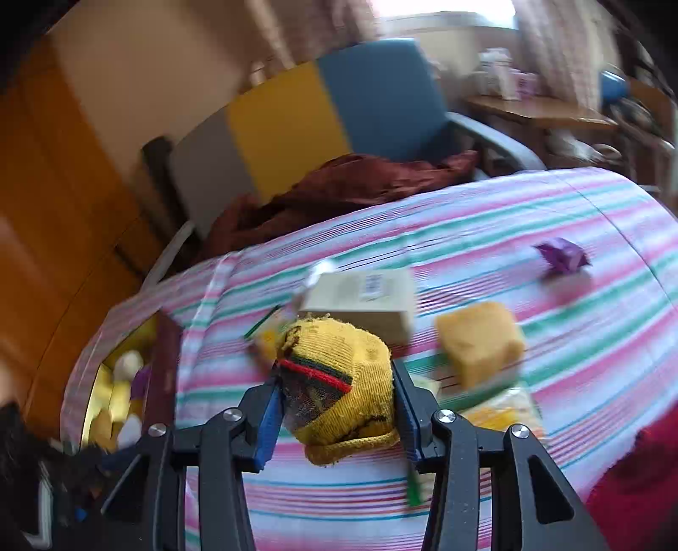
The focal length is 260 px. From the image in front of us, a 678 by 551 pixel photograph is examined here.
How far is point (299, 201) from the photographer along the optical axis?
1.722 feet

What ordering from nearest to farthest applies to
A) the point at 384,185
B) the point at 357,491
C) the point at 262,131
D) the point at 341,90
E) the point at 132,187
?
the point at 357,491 < the point at 384,185 < the point at 341,90 < the point at 262,131 < the point at 132,187

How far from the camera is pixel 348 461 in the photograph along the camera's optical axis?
0.591 feet

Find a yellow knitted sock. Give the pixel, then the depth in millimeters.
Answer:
[339, 382], 90 millimeters

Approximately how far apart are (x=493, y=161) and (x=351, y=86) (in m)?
0.79

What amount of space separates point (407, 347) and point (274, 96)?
0.94 m

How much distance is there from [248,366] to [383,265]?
20.3 centimetres

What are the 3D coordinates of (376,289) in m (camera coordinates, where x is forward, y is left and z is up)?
(0.228, -0.034, 0.007)

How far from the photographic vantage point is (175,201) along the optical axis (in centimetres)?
102.8

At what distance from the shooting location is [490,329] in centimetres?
17.9

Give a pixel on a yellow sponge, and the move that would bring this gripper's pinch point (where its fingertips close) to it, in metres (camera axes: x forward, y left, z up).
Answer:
(479, 343), offset (0.045, -0.105, 0.001)

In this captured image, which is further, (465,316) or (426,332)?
(426,332)

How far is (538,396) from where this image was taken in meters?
0.15

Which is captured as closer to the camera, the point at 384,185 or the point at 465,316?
the point at 465,316

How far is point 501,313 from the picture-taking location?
0.616 feet

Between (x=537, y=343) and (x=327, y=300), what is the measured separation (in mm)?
201

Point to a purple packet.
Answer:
[562,254]

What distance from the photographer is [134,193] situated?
1.14m

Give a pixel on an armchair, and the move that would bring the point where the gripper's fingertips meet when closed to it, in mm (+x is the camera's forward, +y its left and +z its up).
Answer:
[318, 123], offset (615, 67, 627)

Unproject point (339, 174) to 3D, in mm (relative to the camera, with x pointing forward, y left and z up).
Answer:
(507, -4, 257)

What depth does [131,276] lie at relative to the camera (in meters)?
1.08
